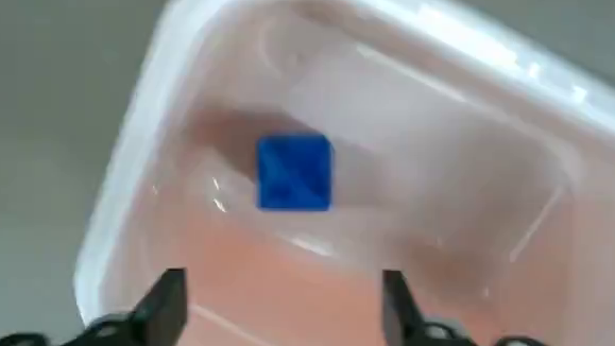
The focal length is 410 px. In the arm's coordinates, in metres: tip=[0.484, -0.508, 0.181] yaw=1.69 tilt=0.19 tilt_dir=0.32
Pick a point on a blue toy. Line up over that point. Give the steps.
Blue toy: at (294, 172)
Where the gripper would land: (292, 153)
Offset right in the image ≈ 0.002 m
Offset up in the image ≈ -0.015 m
Image right, in the arm's axes = (cos(yaw), sin(yaw)) = (cos(1.69), sin(1.69)) = (-0.119, 0.993)
Image up, in the arm's axes = (-sin(yaw), cos(yaw)) = (-0.993, -0.119)
Move = offset right × image right + offset up × image up = 0.002 × (-0.119, 0.993) + (-0.015) × (-0.993, -0.119) = (0.015, 0.004) m
New position = tip + move = (0.484, -0.508) + (0.015, 0.004) = (0.499, -0.504) m
Length of the move = √(0.015² + 0.004²) = 0.016 m
Lined up before moving (within 0.02 m)? 0.016 < 0.02, so yes
